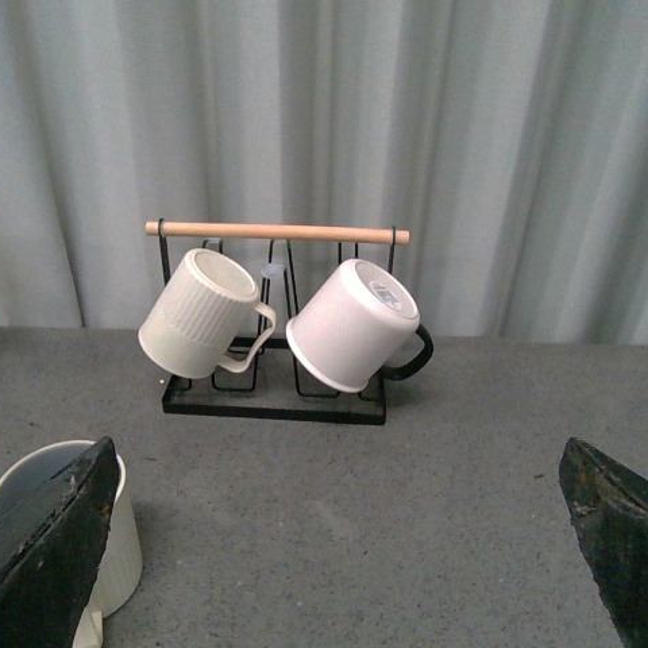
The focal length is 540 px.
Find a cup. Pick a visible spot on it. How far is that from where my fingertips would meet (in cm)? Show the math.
Where the fingertips would meet: at (326, 451), depth: about 10.0 cm
Cup: at (209, 296), depth: about 45.7 cm
Forward = object depth - fingertip depth = 45.7 - 10.0 = 35.7 cm
Right of the fingertips: about -7.1 cm
Down from the fingertips: about -5.1 cm
Distance = sqrt(forward^2 + right^2 + down^2) = sqrt(35.7^2 + (-7.1)^2 + (-5.1)^2) = 36.8 cm
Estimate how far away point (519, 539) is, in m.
0.42
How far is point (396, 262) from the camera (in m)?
0.54
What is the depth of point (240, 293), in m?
0.47
